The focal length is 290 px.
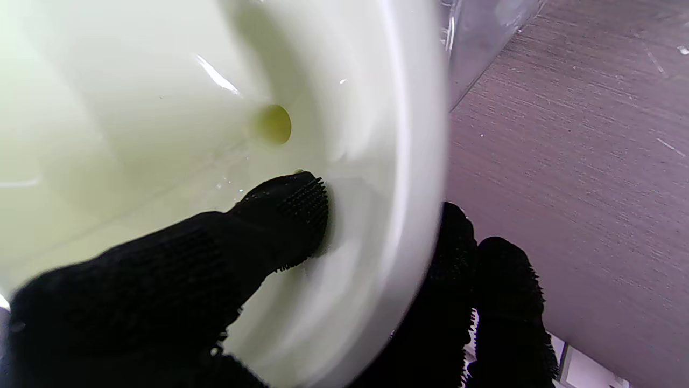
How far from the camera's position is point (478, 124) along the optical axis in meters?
0.25

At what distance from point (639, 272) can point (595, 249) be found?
0.04 meters

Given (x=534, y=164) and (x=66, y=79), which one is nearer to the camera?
(x=66, y=79)

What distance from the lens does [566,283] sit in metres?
0.32

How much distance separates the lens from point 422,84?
0.07 metres

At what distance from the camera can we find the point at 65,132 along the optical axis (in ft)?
0.38

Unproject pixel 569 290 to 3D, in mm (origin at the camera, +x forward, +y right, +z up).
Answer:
(319, 255, -93)

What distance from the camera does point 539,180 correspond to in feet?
0.82

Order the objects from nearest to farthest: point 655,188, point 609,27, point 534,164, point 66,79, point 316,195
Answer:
point 316,195
point 66,79
point 609,27
point 655,188
point 534,164

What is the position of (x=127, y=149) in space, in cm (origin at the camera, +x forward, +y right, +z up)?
(12.5, -8.9, 2.4)

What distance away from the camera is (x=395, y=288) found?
0.07 m

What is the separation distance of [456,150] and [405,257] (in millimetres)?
249

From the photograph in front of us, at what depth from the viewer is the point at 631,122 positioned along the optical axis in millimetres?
180

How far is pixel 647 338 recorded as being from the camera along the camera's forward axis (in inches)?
11.49

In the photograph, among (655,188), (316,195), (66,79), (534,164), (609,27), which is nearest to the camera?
(316,195)

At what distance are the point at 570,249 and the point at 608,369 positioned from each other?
229mm

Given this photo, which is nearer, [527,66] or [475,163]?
[527,66]

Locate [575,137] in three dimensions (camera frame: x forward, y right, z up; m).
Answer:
(0.207, 0.170, 0.049)

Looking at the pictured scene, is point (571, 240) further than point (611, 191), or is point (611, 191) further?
point (571, 240)

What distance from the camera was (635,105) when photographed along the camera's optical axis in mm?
172

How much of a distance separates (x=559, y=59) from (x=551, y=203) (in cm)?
12.9

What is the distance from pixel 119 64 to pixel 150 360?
117 mm

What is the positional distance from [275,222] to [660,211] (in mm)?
276
